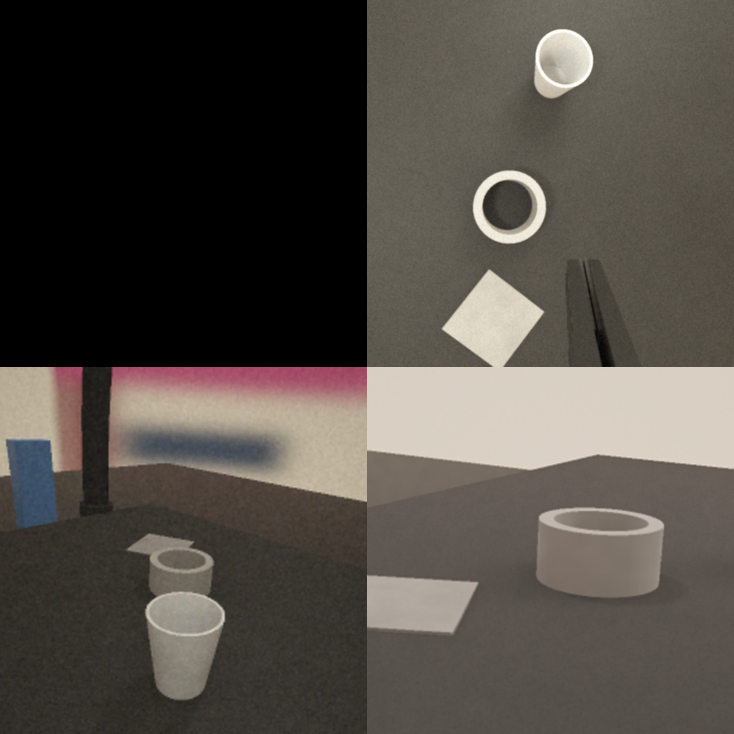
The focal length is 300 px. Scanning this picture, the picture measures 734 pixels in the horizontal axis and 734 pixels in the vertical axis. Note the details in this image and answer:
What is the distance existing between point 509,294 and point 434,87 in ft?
1.079

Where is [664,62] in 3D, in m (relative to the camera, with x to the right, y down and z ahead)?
(0.189, -0.200, 0.517)

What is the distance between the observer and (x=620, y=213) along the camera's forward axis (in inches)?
19.48

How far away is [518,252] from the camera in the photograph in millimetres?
459

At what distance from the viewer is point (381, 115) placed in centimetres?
42.0

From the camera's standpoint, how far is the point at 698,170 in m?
0.526

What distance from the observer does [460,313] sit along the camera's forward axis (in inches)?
17.17

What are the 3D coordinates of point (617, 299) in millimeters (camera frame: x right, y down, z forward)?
(106, 185, 491)

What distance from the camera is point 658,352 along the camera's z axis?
50.4 cm

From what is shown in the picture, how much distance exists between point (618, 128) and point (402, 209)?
13.95 inches

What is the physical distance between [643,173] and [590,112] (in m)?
0.132

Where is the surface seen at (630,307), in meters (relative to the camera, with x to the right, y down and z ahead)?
(0.128, 0.200, 0.495)

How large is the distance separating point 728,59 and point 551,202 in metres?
0.395

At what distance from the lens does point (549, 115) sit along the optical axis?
47.3cm

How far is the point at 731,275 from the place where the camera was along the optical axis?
535 millimetres

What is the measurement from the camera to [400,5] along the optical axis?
429 mm

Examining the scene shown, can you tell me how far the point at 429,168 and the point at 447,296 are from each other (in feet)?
0.622
